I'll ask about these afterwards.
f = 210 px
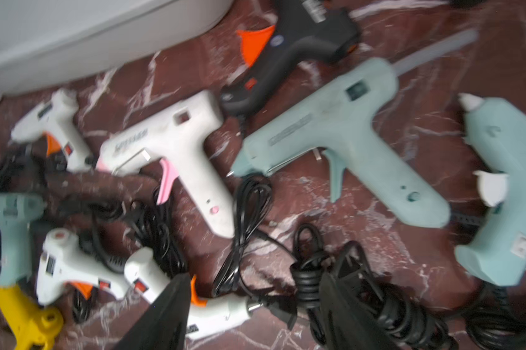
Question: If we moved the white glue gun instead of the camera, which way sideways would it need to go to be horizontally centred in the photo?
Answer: right

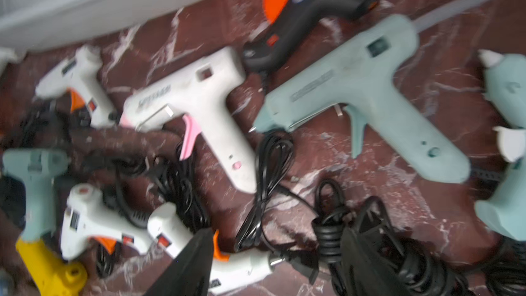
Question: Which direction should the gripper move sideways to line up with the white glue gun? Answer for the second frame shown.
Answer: left

